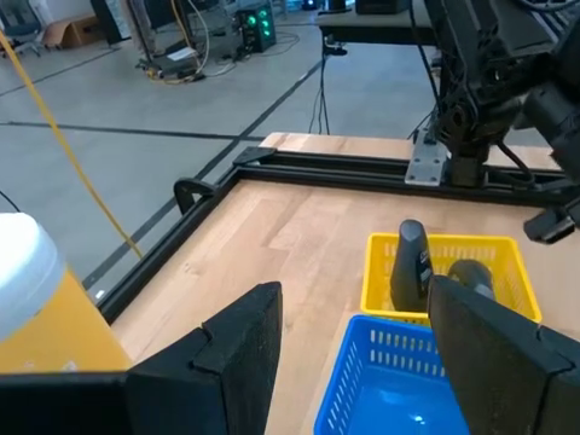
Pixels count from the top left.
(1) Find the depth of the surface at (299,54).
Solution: About 4423 millimetres.
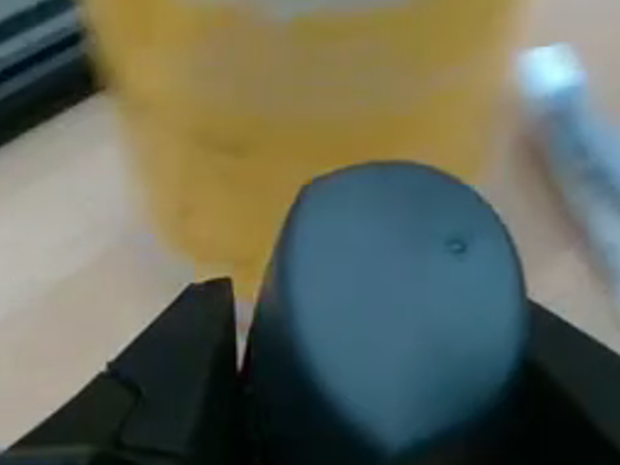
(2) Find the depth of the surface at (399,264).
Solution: About 76 millimetres.
